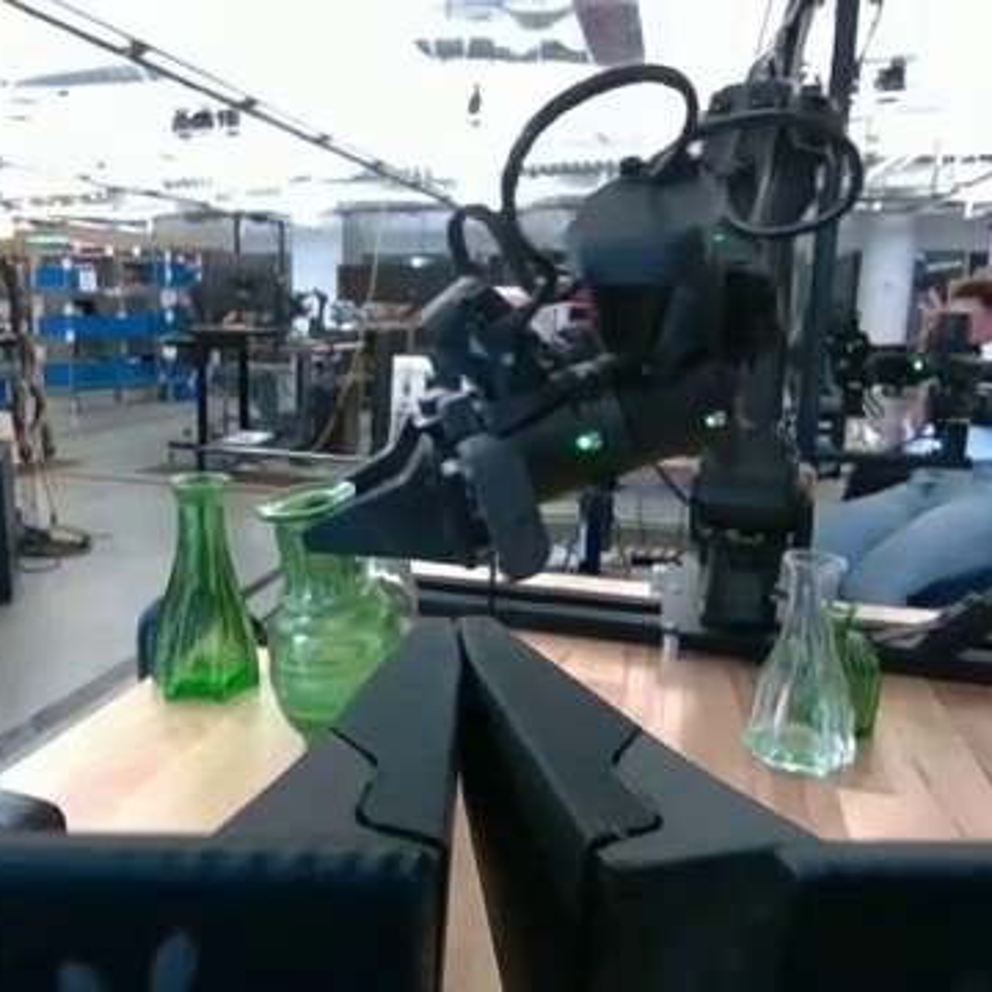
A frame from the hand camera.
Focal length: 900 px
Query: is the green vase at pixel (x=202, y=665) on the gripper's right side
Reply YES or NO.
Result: NO
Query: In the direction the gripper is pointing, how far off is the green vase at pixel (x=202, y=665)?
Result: approximately 366 millimetres
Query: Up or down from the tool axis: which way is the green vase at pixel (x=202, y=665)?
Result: down
